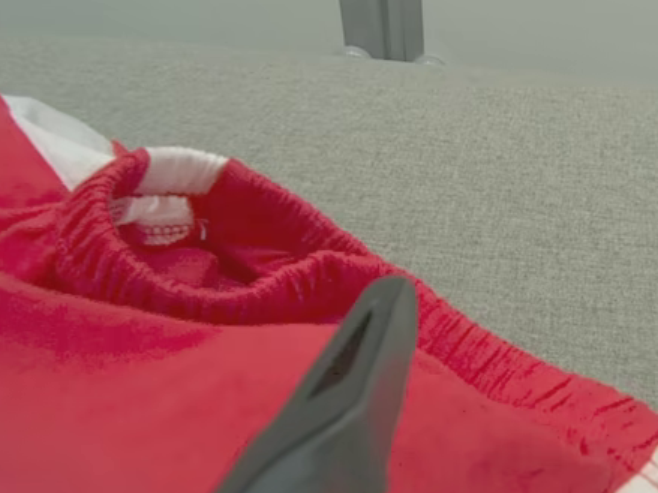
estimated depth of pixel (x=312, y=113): 34.0 centimeters
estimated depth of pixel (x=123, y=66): 40.1 centimeters
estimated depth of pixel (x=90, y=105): 36.2 centimeters
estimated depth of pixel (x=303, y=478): 7.6 centimeters
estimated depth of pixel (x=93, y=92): 37.4 centimeters
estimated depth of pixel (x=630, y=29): 61.1 centimeters
